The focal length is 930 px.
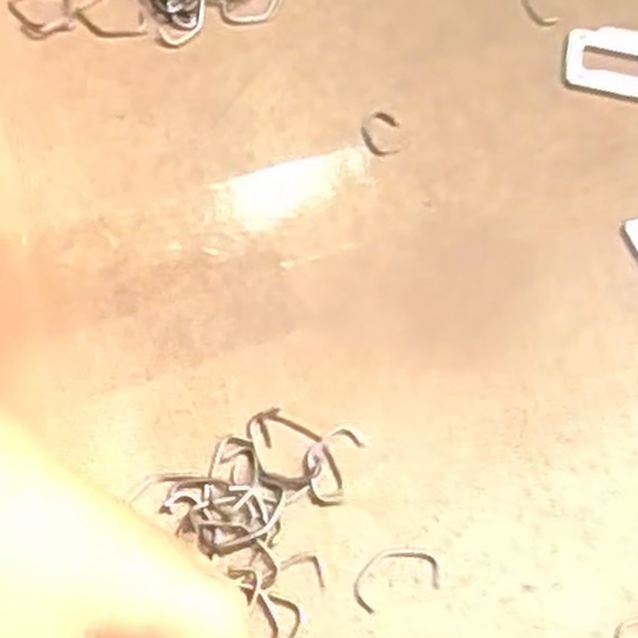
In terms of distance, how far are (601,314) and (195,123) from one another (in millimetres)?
187

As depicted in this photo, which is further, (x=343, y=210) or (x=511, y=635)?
(x=343, y=210)

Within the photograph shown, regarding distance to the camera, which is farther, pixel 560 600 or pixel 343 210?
pixel 343 210

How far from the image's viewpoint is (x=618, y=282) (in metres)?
0.386

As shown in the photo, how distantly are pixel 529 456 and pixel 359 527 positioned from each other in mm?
70

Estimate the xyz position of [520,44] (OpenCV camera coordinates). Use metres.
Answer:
(0.094, -0.128, 0.444)

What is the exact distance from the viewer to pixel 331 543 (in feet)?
1.047

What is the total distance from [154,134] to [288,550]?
18.5 centimetres

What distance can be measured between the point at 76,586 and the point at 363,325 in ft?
0.620

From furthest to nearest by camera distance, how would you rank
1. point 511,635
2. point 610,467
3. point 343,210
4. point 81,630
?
point 343,210 → point 610,467 → point 511,635 → point 81,630

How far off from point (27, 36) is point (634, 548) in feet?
1.077

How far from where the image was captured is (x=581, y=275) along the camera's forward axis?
0.386 meters

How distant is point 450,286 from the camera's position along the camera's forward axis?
378mm

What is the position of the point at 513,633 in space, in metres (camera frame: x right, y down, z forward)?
(0.066, 0.106, 0.312)

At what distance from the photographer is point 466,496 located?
334mm

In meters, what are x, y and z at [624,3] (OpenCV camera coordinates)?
(0.147, -0.152, 0.462)

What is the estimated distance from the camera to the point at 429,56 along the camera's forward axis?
1.423ft

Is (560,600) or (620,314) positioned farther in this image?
(620,314)

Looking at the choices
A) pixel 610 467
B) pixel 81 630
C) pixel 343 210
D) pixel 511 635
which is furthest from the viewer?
pixel 343 210

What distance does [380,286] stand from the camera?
1.227 ft

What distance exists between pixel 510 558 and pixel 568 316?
0.344 ft

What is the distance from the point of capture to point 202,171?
0.390 metres

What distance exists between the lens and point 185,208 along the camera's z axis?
1.249 feet
